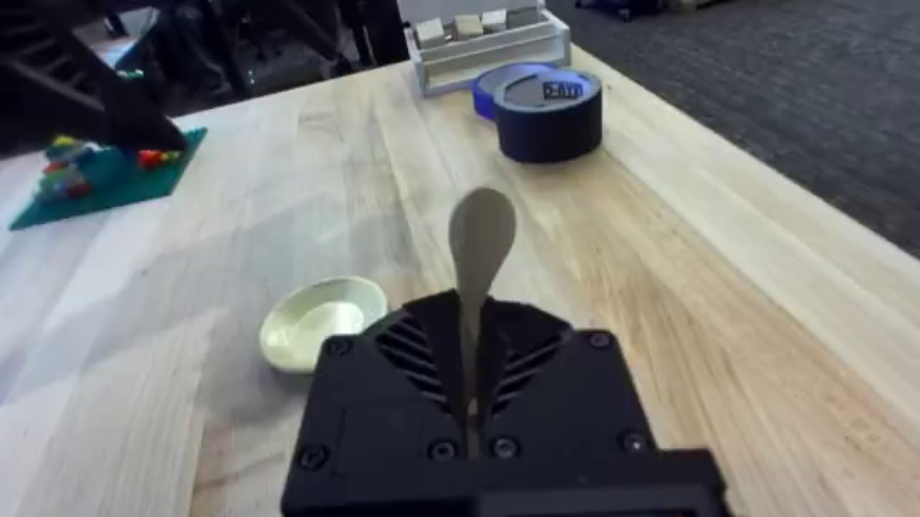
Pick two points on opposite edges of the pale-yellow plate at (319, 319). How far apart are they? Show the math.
True size ≈ 7.7 cm
Edge pixels: (267, 359), (367, 280)
Apparent size = √((367 − 267)² + (359 − 280)²) = 127 px
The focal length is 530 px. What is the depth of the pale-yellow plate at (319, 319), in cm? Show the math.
Depth = focal length × true size / apparent size = 530 × 7.7 / 127 = 32.1 cm
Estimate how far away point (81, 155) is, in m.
0.545
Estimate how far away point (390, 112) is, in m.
0.599
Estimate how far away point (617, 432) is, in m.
0.112
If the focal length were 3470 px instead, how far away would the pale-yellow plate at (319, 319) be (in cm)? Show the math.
Depth = focal length × true size / apparent size = 3470 × 7.7 / 127 = 210.4 cm
